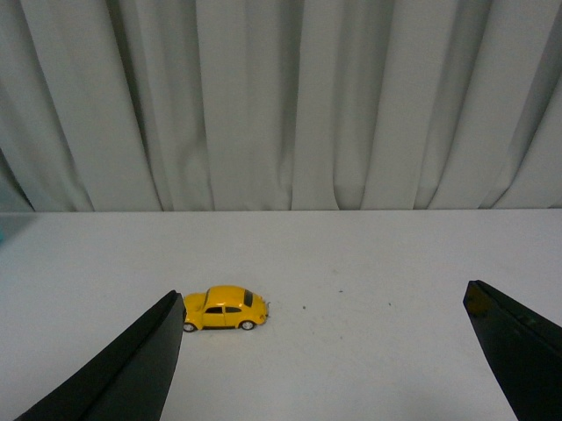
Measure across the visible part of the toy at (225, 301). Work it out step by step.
Actual size ≈ 4.7 cm
Opposite edges: (225, 285), (226, 327)
Size in pixels = √((226 − 225)² + (327 − 285)²) = 42 px
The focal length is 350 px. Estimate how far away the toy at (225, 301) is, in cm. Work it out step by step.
Distance from the camera = focal length × actual size ÷ size in pixels = 350 × 4.7 ÷ 42 = 39.2 cm
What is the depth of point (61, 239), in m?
0.627
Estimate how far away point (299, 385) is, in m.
0.353
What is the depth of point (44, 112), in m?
0.518
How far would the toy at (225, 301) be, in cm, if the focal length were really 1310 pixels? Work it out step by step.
Distance from the camera = focal length × actual size ÷ size in pixels = 1310 × 4.7 ÷ 42 = 146.6 cm
